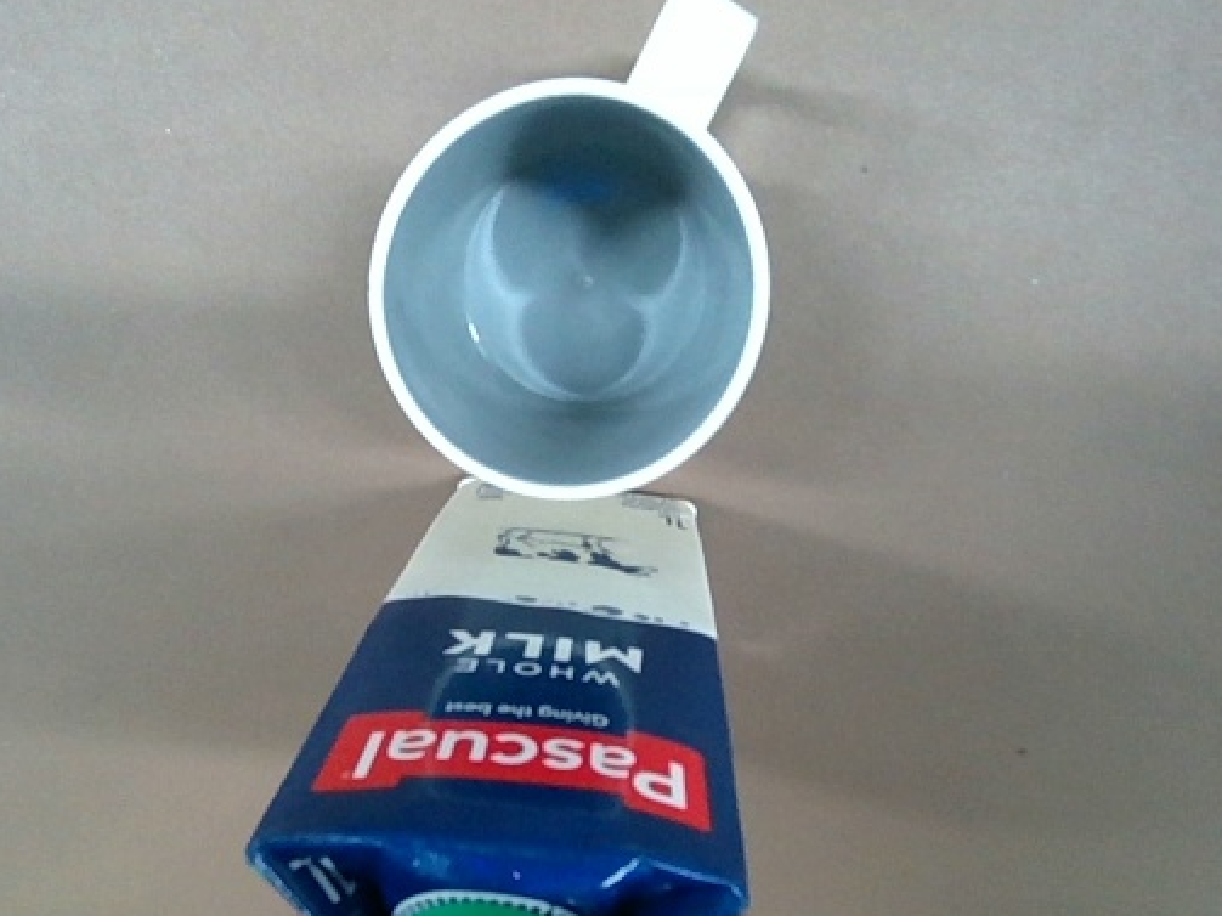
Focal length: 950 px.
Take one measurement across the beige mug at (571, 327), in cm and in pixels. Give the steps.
True span ≈ 8.1 cm
Opposite edges: (557, 81), (582, 495)
Span in the image = √((582 - 557)² + (495 - 81)²) = 415 px
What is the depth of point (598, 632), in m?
0.166
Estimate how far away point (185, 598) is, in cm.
32.5
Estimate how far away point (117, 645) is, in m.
0.332
